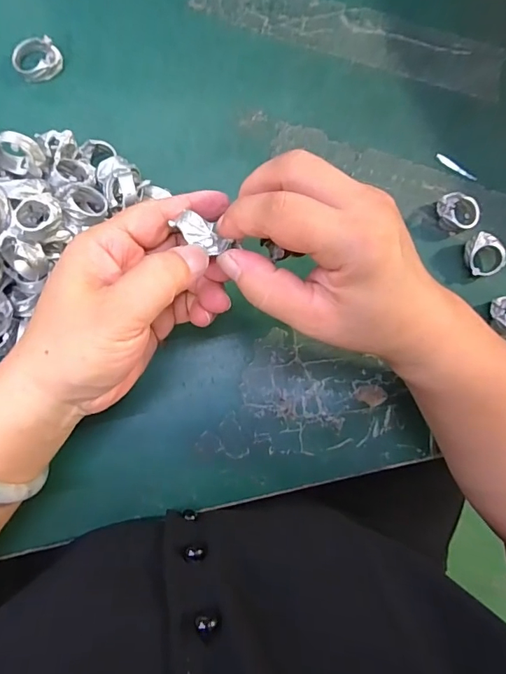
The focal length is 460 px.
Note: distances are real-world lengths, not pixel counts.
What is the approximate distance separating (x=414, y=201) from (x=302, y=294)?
16.2 cm

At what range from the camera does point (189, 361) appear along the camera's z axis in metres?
0.301

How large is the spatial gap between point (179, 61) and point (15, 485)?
0.299m

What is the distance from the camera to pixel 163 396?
298 millimetres

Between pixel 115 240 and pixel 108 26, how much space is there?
213 mm

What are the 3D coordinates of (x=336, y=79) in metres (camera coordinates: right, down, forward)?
(0.060, -0.187, 0.332)

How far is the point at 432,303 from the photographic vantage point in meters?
0.221

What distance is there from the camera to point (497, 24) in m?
0.343

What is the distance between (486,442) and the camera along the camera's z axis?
252 millimetres

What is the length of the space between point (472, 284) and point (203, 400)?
0.662 ft

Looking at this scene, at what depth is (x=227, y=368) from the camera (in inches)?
11.88

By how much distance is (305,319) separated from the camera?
8.45 inches

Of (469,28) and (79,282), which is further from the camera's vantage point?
(469,28)

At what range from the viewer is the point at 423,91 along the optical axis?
13.27 inches

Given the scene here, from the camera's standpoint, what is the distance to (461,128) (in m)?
0.336

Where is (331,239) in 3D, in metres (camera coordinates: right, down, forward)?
(0.032, -0.040, 0.189)

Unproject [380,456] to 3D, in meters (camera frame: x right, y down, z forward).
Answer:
(0.083, 0.079, 0.305)

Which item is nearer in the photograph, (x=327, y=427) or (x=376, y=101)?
(x=327, y=427)

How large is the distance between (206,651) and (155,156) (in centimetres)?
28.7

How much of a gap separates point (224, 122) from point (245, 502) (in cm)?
26.2

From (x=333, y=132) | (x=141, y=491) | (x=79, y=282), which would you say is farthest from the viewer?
(x=333, y=132)

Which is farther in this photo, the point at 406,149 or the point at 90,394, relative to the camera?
the point at 406,149

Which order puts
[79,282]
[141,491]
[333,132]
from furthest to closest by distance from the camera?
[333,132] → [141,491] → [79,282]
